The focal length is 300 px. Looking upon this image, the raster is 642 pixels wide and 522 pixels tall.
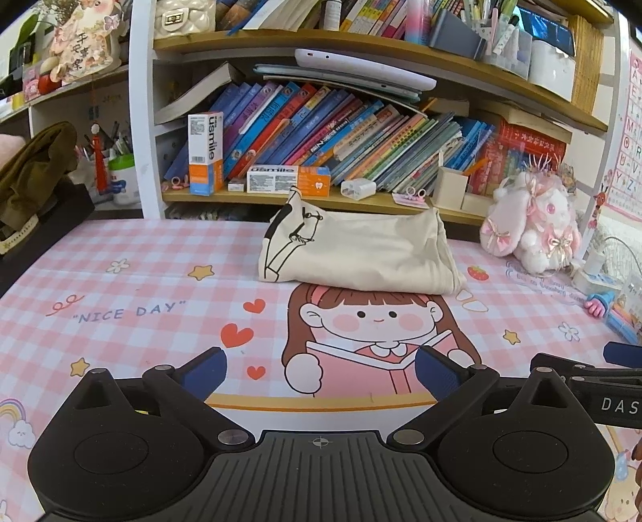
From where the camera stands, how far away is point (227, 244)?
43.0 centimetres

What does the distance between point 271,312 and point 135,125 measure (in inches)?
15.70

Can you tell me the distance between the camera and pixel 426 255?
1.215ft

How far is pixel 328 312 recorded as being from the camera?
326 millimetres

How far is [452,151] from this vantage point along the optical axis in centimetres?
50.6

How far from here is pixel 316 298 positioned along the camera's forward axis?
0.344 m

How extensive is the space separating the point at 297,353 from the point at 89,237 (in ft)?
1.482

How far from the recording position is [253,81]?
18.25 inches

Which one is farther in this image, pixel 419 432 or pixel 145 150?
pixel 145 150

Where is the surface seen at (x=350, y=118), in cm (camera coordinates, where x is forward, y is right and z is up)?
(47.2, 5.0, 27.6)

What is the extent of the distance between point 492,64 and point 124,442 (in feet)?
1.851

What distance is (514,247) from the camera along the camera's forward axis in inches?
17.09

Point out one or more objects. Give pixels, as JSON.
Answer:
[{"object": "bookshelf", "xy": [281, 197]}]

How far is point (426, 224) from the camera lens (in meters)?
0.396

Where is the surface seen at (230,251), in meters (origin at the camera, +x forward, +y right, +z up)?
(0.414, -0.130, 0.036)

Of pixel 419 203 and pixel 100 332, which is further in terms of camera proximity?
pixel 419 203

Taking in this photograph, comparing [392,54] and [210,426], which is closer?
[210,426]

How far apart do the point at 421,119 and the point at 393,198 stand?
16.6 centimetres
